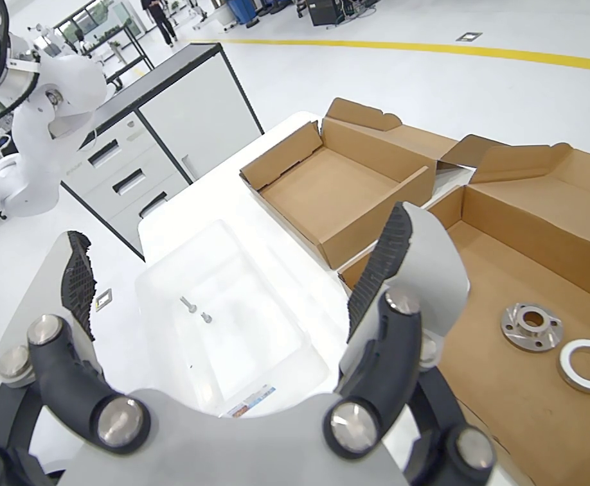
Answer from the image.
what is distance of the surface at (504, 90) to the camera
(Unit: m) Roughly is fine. 1.7
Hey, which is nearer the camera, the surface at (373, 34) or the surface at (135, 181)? surface at (135, 181)
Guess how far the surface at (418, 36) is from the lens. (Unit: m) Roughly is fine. 2.4
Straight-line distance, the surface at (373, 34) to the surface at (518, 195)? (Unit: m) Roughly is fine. 3.0
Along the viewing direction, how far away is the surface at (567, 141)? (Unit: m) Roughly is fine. 1.4
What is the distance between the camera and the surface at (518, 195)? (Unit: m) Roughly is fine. 0.4
